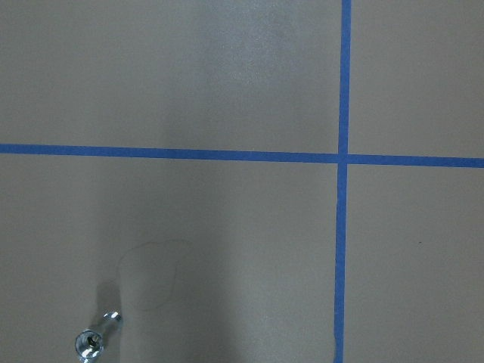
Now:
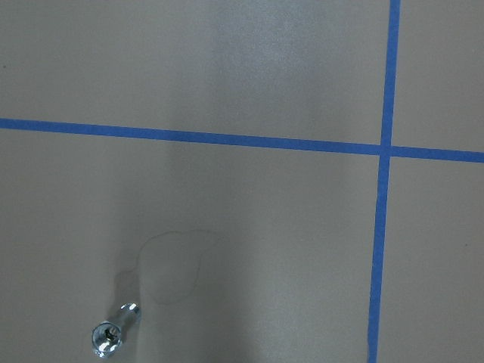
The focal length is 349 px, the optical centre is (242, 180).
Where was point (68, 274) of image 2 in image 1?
[52, 286]
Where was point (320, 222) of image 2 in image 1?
[286, 227]
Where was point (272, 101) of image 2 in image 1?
[237, 117]
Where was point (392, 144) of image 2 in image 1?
[349, 153]
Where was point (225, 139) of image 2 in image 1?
[195, 154]
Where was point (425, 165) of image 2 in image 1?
[380, 170]
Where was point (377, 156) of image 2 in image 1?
[336, 164]
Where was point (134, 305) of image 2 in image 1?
[116, 313]
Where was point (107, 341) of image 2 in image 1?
[90, 348]
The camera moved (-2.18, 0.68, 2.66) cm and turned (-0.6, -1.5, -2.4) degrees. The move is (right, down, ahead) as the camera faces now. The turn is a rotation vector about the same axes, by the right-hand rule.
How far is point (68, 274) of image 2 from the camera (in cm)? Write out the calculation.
In image 1: (52, 286)
Lens distortion: small
Without the rotation = (52, 286) rotated by (0.6, 1.5, 2.4) degrees = (60, 273)
Shift in x = 60 - 68 = -8 px, too small to triangulate
Estimated depth: about 34.0 cm
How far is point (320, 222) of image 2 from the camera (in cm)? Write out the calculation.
In image 1: (286, 227)
Lens distortion: small
Without the rotation = (286, 227) rotated by (0.6, 1.5, 2.4) degrees = (293, 225)
Shift in x = 293 - 320 = -27 px
Pixels from centre = 293 - 242 = 51 px
Depth = (focal length * move right - pixels from centre * move ahead) / shift = (349 * (-2.18) - 51 * 2.66) / (-27) = (-760.82 - 135.66) / (-27) = -896.48 / (-27) = 33.2 cm
